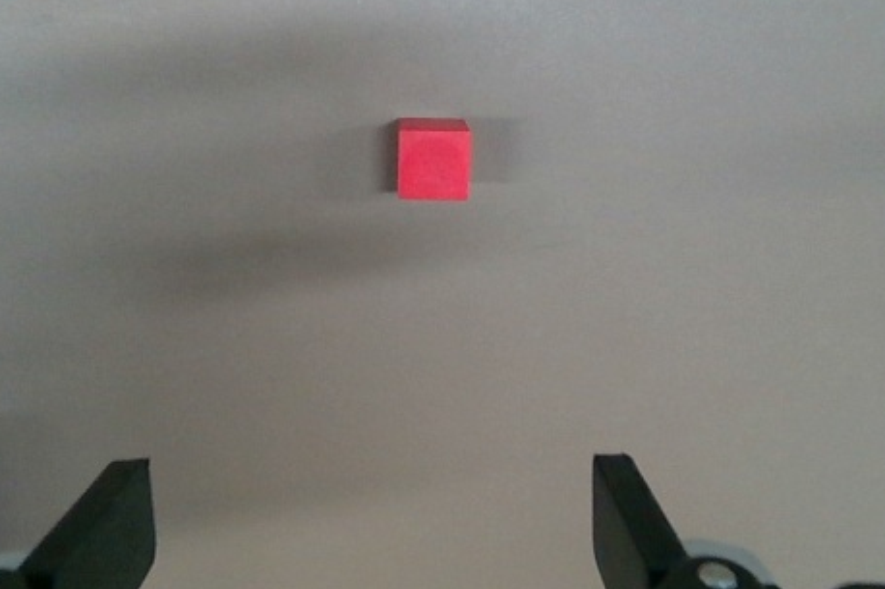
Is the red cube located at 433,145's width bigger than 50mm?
No.
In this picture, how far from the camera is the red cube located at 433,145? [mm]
367
